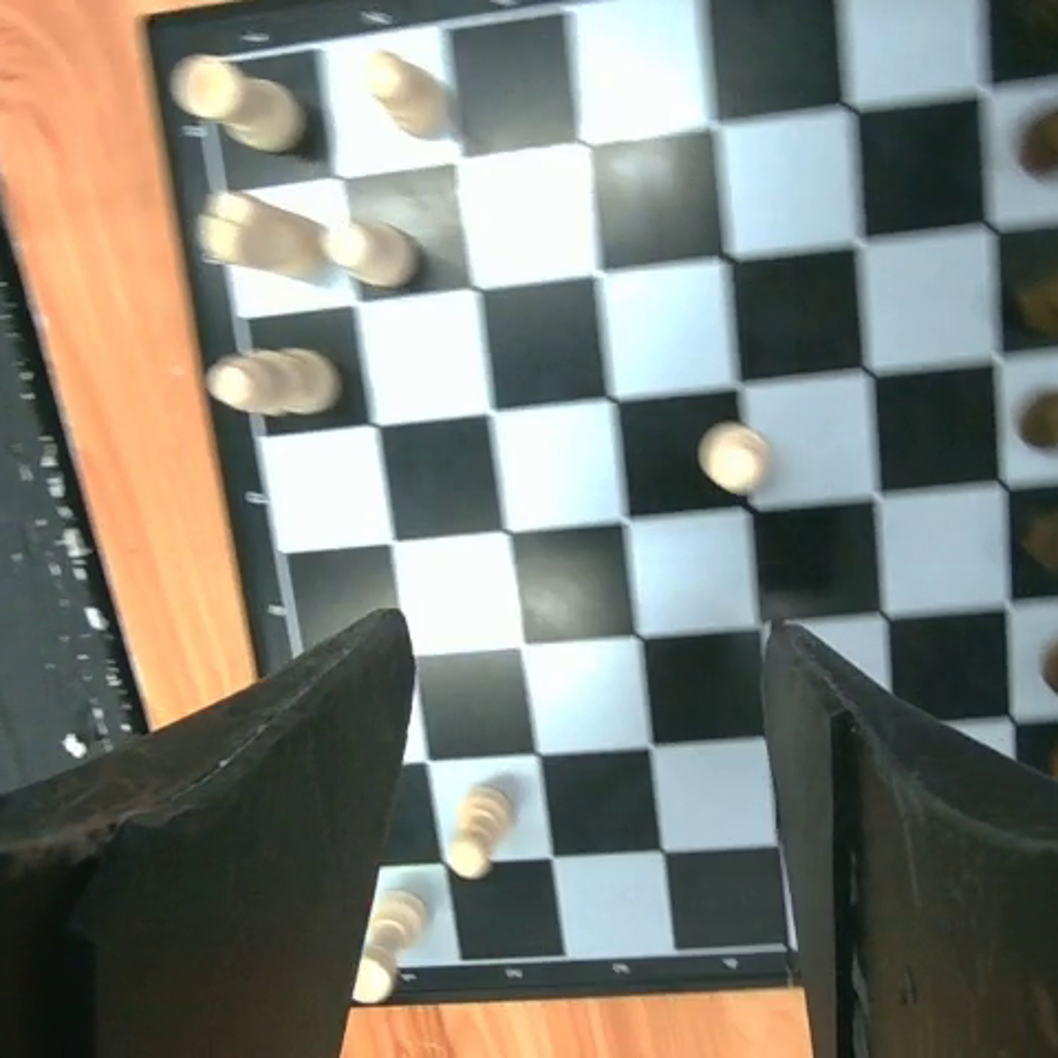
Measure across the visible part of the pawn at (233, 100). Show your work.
True size ≈ 3.3 cm
Edge pixels: (174, 71), (302, 135)
Apparent size = √((302 - 174)² + (135 - 71)²) = 143 px
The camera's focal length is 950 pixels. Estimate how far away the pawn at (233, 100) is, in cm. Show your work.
Distance from the camera = focal length × true size / apparent size = 950 × 3.3 / 143 = 21.9 cm
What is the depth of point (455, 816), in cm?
26.8
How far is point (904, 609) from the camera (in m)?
0.25
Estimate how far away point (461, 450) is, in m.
0.25
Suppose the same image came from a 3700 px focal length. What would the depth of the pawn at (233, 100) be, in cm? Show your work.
Distance from the camera = focal length × true size / apparent size = 3700 × 3.3 / 143 = 85.4 cm
